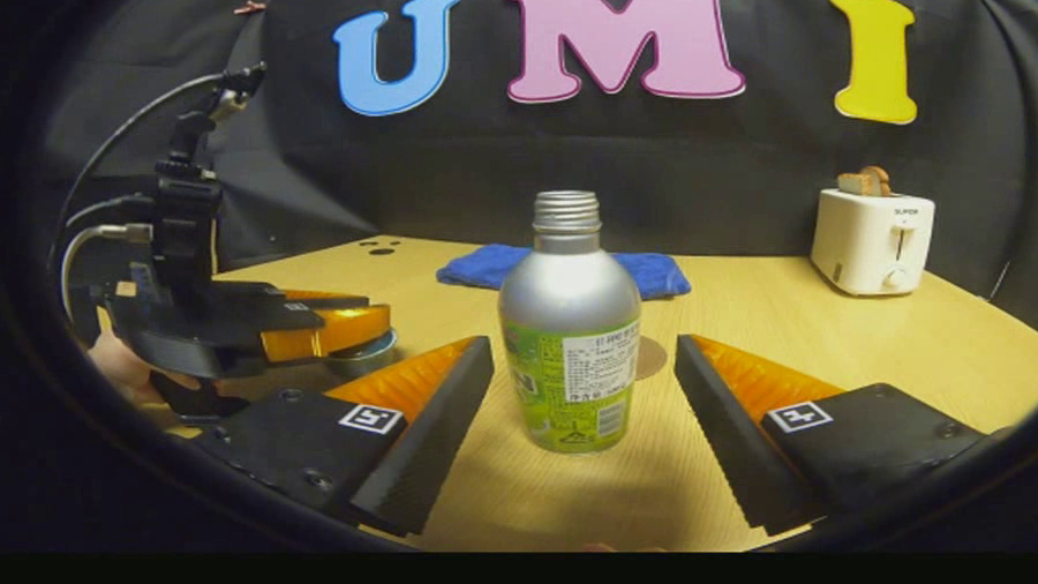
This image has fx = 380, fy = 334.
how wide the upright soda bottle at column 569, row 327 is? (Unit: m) About 0.066 m
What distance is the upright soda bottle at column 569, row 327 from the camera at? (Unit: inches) About 6.4 in
